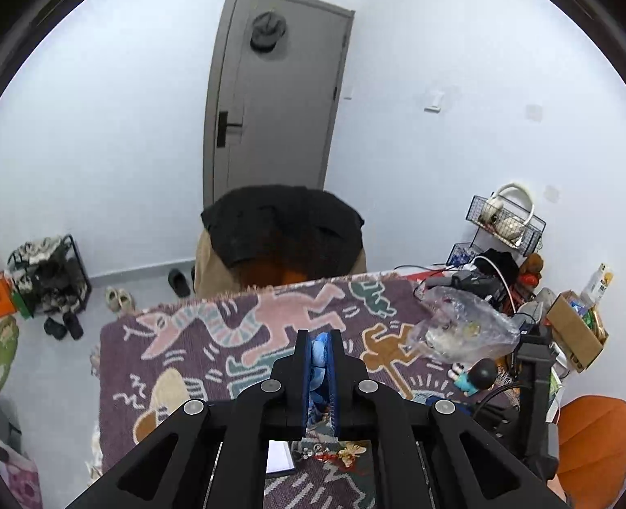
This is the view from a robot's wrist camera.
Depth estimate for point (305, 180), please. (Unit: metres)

1.820

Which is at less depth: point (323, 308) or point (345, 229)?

point (323, 308)

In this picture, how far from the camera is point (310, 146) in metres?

1.678

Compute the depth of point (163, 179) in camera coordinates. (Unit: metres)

1.330

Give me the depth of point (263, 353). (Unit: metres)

0.434

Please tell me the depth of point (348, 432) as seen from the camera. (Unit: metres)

0.062

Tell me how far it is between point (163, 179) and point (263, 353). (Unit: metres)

1.404

